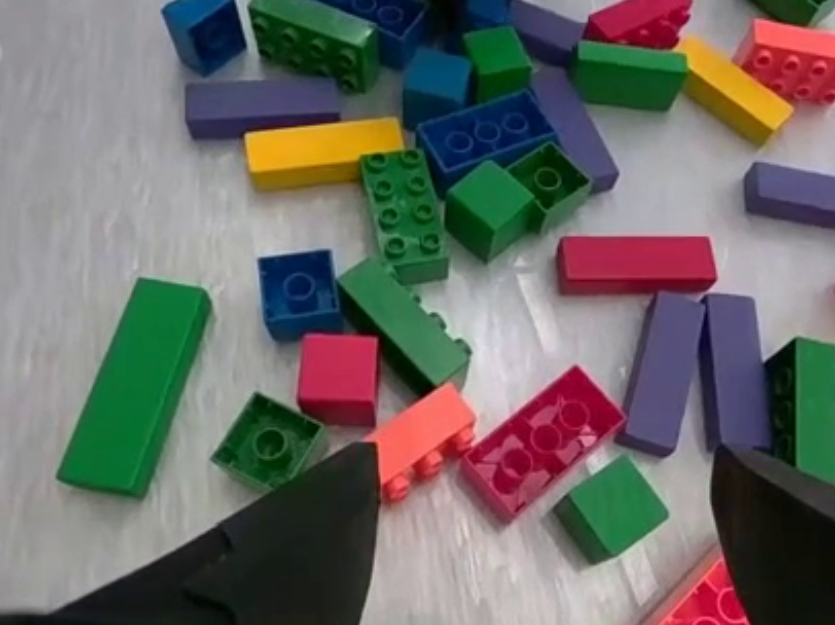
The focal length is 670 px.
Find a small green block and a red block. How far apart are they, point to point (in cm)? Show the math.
Small green block: pixel (613, 506), depth: about 25.7 cm
Red block: pixel (541, 438), depth: about 27.8 cm
Gap across the image: about 3.5 cm
Depth gap = 27.8 - 25.7 = 2.1 cm
Straight-line distance = sqrt(gap across the image^2 + depth gap^2) = sqrt(3.5^2 + 2.1^2) = 4.1 cm
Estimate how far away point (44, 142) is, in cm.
32.7
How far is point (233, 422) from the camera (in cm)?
28.3
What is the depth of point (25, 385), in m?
0.28
